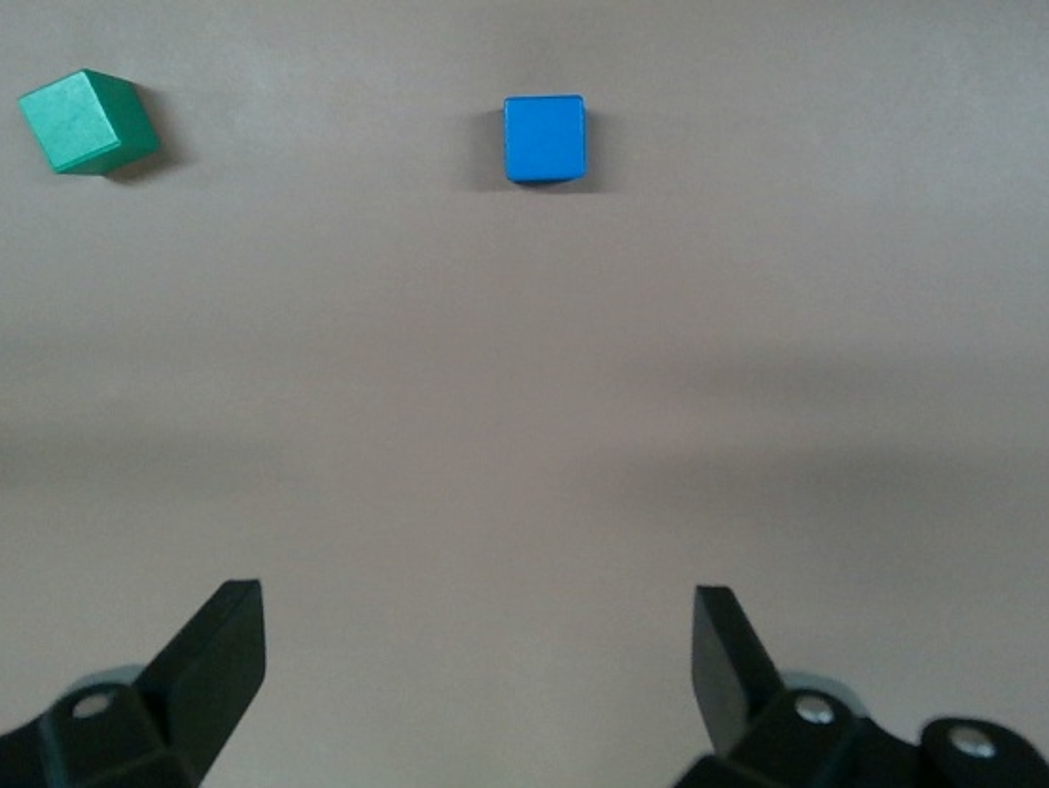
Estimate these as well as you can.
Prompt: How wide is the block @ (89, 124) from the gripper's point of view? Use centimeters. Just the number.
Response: 6.7

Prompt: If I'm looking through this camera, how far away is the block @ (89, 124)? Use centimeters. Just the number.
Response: 44.7

